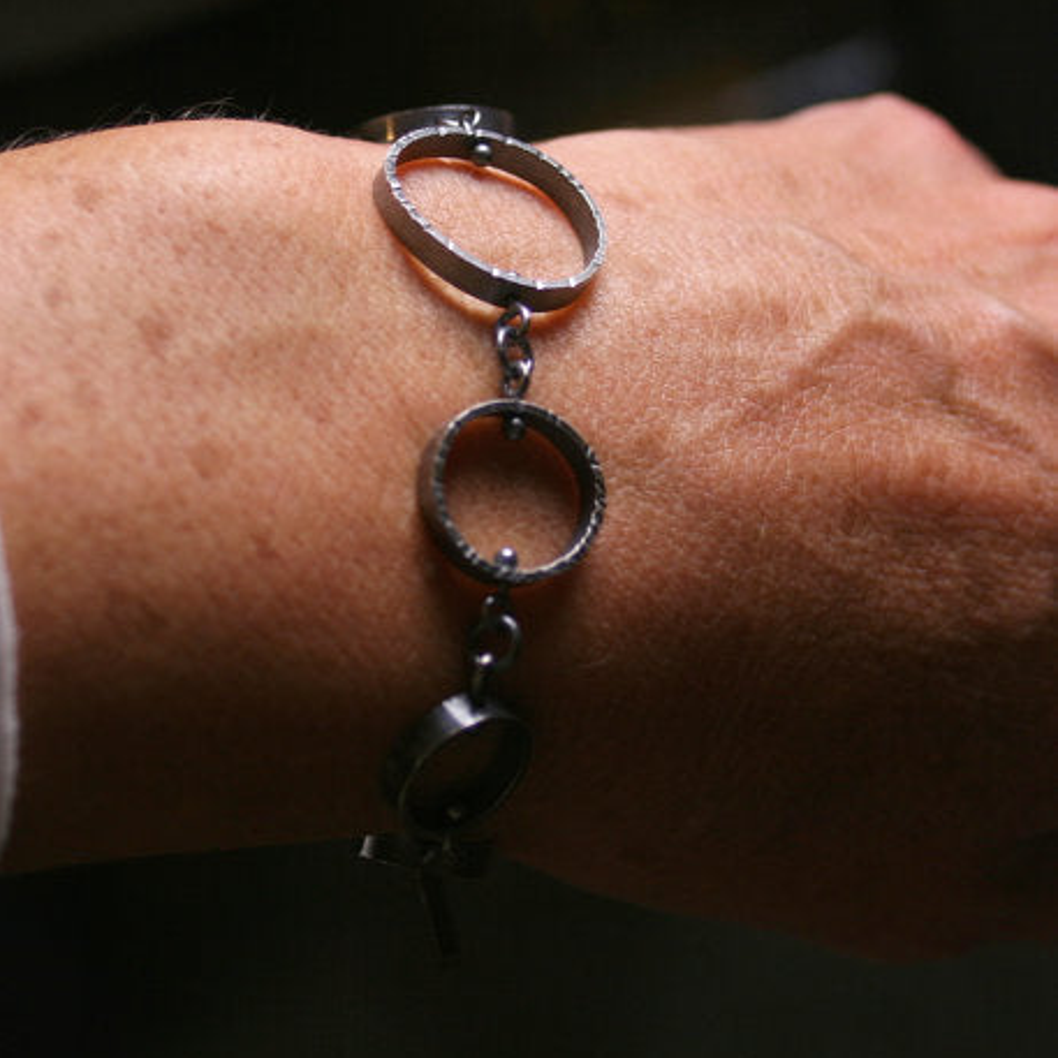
Depth of the chain link at (491, 644) from the viewer?
=> 16.6 cm
Compute the depth of the silver circle link at (464, 260) in camera coordinates.
=> 16.9 cm
Please tell me whether the spot at pixel (755, 871) or the bracelet at (475, 716) is farther from the camera.
=> the spot at pixel (755, 871)
the depth at the spot at pixel (635, 818)?
=> 18.1 cm
Camera distance of the spot at pixel (707, 260)?
=> 18.8 cm
How far is the spot at pixel (436, 364) from me, looking through this camera?
=> 17.0 cm
